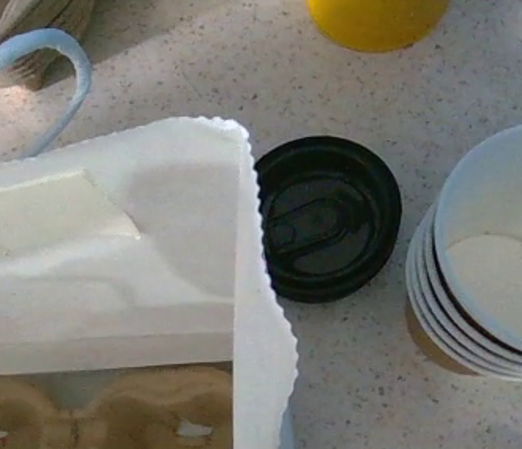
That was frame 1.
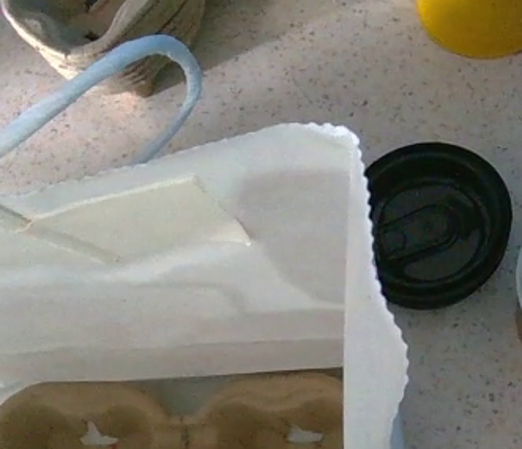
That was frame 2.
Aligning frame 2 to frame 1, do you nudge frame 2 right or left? left
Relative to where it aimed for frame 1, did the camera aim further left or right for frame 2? left
